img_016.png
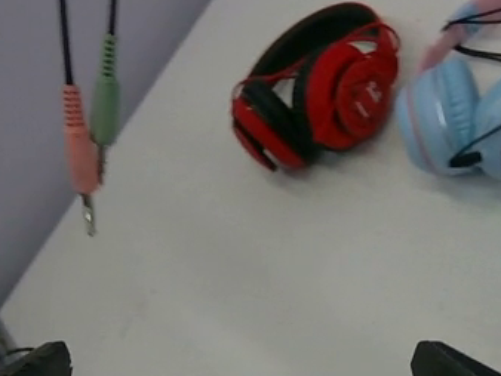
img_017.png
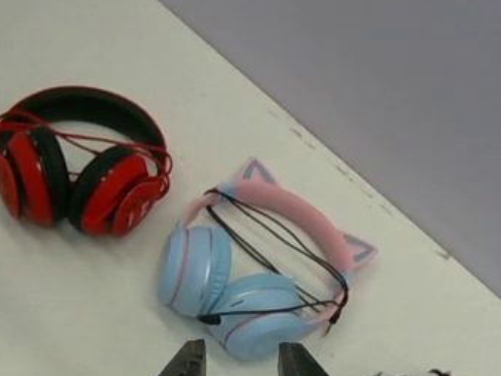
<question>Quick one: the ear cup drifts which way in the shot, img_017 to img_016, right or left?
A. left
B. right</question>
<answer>B</answer>
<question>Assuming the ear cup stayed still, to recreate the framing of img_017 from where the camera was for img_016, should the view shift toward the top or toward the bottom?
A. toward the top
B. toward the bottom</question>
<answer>A</answer>
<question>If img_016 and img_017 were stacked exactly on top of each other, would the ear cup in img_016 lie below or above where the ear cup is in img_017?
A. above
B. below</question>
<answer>A</answer>
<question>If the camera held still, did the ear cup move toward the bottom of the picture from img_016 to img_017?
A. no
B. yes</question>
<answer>B</answer>
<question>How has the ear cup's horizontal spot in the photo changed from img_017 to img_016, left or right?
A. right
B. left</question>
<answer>A</answer>
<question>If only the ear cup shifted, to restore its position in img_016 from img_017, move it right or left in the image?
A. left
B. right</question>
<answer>B</answer>
